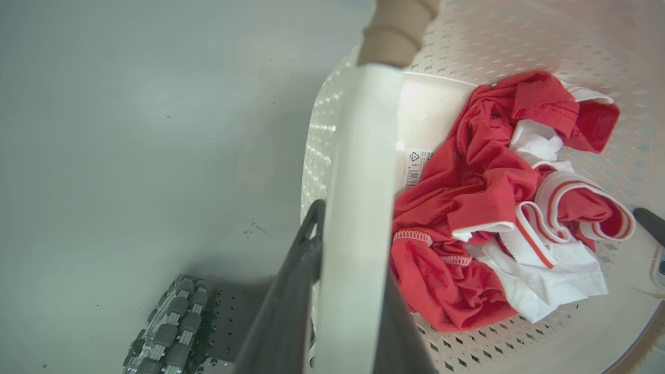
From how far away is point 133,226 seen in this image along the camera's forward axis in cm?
35.4

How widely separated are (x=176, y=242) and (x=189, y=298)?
95 millimetres

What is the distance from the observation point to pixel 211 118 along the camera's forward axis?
0.343 metres

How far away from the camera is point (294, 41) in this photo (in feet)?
1.114

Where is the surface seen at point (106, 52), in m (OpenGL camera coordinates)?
(-0.267, 0.172, -0.284)

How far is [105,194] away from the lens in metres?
0.332

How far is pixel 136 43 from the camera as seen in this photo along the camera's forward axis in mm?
288

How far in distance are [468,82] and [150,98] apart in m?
0.361

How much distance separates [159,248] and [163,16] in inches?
12.20

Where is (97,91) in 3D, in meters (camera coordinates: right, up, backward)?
(-0.288, 0.131, -0.296)

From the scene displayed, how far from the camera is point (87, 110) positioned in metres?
0.300

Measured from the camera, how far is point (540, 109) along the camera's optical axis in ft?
0.601

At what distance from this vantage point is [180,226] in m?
0.374

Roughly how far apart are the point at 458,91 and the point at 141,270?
47.7 cm

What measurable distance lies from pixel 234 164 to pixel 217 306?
21.0cm

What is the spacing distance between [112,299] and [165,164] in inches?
9.16

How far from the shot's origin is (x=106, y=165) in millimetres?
322

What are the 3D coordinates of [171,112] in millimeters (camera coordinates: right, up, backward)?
(-210, 112, -325)
